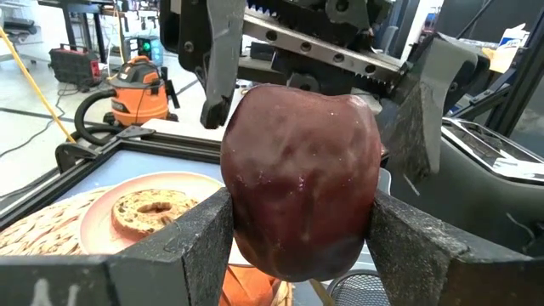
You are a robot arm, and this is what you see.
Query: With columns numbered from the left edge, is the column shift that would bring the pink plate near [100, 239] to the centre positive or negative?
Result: positive
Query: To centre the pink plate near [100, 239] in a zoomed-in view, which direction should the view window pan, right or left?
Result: left
